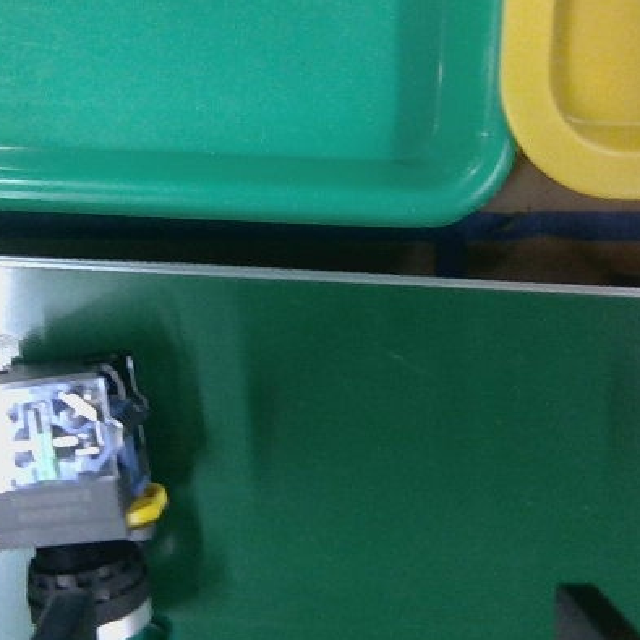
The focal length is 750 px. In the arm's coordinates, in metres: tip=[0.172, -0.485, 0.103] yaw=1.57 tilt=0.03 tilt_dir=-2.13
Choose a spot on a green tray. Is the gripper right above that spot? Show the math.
Green tray: at (305, 83)
Spot straight below the gripper: (313, 542)
Offset right in the image ≈ 0.003 m
Offset up in the image ≈ 0.130 m
Image right, in the arm's axes = (cos(yaw), sin(yaw)) = (cos(1.57), sin(1.57)) = (0.001, 1.000)
Image up, in the arm's axes = (-sin(yaw), cos(yaw)) = (-1.000, 0.001)
Move = offset right * image right + offset up * image up = 0.003 * (0.001, 1.000) + 0.130 * (-1.000, 0.001) = (-0.130, 0.003) m
New position = tip + move = (0.172, -0.485) + (-0.130, 0.003) = (0.042, -0.482) m
Length of the move = sqrt((-0.130)^2 + 0.003^2) = 0.130 m
Lined up (within 0.02 m)? 0.130 >= 0.02, so no
